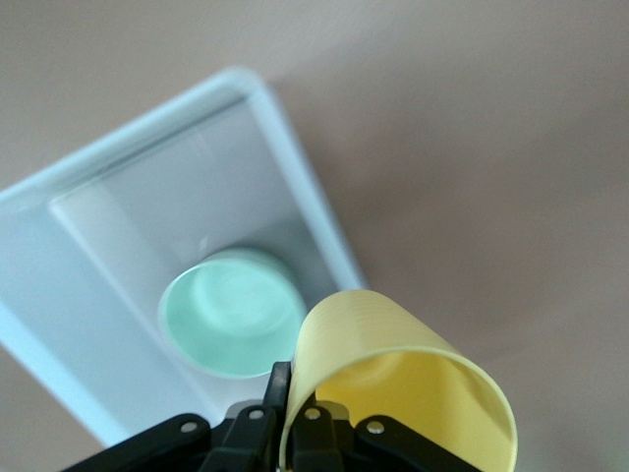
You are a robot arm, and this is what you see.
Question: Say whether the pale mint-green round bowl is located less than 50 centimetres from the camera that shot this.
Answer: Yes.

